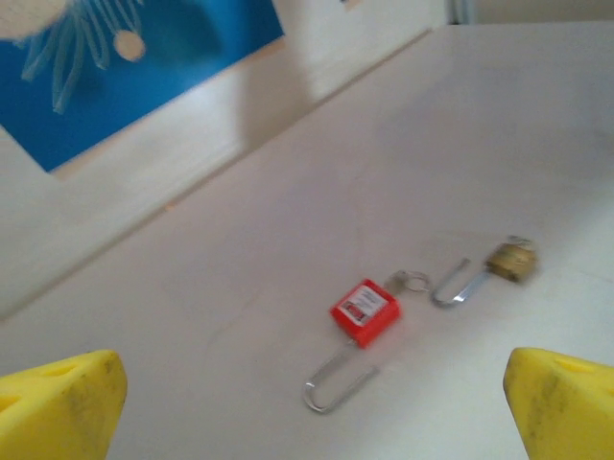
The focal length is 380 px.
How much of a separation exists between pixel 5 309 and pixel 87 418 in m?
0.603

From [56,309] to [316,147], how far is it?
0.424m

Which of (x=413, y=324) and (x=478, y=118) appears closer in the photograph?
(x=413, y=324)

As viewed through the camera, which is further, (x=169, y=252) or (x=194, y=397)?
(x=169, y=252)

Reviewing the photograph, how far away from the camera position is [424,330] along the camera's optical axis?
0.964ft

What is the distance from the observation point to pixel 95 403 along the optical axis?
0.083 meters

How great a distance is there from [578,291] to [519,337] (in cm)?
5.8

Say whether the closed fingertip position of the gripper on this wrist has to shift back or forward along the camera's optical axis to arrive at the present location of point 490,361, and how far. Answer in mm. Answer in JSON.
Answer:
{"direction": "forward", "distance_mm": 166}

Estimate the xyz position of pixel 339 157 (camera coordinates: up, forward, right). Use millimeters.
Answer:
(100, 525, 44)

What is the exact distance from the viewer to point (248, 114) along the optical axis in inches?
25.00

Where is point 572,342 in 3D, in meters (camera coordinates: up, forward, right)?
(-0.076, 0.250, 0.177)

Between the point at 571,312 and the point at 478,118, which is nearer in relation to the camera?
the point at 571,312

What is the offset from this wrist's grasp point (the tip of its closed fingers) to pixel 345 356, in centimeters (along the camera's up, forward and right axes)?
(-6.6, 20.8, 2.9)

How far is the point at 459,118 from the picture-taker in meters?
0.493

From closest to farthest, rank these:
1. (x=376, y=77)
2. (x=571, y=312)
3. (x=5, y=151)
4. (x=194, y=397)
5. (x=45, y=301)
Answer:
(x=571, y=312)
(x=194, y=397)
(x=5, y=151)
(x=45, y=301)
(x=376, y=77)

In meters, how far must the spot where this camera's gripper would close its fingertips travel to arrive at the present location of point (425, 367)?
0.208

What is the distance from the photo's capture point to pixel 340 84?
711 mm

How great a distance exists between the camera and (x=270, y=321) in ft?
1.162

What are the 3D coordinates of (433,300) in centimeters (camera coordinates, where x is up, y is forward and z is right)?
(-5.9, 31.0, 10.3)

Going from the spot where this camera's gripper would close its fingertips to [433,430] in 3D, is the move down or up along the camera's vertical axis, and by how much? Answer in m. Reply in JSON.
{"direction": "down", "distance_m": 0.095}

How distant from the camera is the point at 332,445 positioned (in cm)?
25.6

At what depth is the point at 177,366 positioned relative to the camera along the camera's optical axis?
1.161 feet

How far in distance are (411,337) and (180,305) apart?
25.2cm

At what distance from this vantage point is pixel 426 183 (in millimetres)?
421

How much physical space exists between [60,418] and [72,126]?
0.538 metres

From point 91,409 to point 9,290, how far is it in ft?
1.934

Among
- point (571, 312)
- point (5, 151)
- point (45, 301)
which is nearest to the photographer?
point (571, 312)
